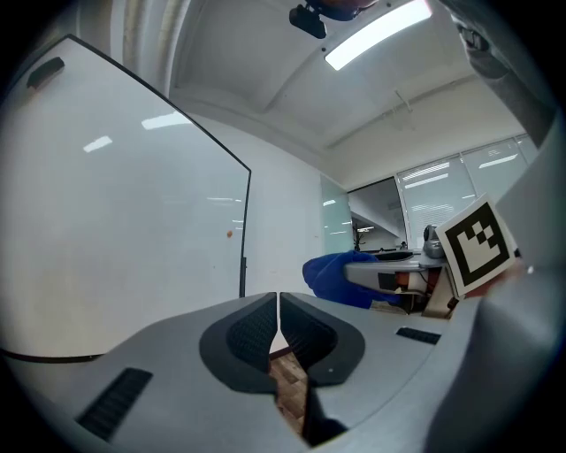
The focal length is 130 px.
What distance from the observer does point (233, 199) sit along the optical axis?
28.13 inches

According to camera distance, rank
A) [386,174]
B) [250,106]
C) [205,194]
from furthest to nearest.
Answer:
[386,174] → [250,106] → [205,194]

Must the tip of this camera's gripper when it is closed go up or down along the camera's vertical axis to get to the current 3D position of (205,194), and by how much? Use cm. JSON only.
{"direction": "up", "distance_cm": 19.5}

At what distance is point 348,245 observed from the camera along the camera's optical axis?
2.222 meters

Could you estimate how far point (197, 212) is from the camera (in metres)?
0.502

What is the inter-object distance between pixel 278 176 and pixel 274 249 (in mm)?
872

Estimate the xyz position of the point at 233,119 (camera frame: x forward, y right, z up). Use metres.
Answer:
(1.436, -0.654, 1.412)

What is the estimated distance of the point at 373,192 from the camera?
94.15 inches

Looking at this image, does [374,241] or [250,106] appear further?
[374,241]

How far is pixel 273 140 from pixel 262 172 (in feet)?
2.572

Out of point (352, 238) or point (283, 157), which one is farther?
point (352, 238)

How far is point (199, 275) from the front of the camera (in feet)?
1.589

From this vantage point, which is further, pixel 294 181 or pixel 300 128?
pixel 300 128

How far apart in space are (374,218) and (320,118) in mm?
2337

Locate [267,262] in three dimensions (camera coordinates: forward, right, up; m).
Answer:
(1.289, -0.146, -0.363)

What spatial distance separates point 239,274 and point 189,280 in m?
0.307

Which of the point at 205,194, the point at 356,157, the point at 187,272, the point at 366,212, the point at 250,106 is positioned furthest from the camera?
the point at 366,212

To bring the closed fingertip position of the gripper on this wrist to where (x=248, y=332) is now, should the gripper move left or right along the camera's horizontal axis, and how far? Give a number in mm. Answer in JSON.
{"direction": "left", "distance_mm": 28}

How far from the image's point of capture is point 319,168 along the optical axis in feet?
7.869

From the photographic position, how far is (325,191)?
81.56 inches

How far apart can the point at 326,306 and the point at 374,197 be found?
322.7 centimetres

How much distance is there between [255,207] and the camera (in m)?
1.306

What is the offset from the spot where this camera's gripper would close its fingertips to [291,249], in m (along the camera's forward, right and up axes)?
(1.377, 0.096, -0.220)

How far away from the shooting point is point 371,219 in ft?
8.669

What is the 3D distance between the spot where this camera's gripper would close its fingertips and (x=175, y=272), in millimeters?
497

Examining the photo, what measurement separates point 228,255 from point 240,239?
0.124m

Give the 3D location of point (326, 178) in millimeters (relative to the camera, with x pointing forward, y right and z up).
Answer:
(2159, 768, 821)
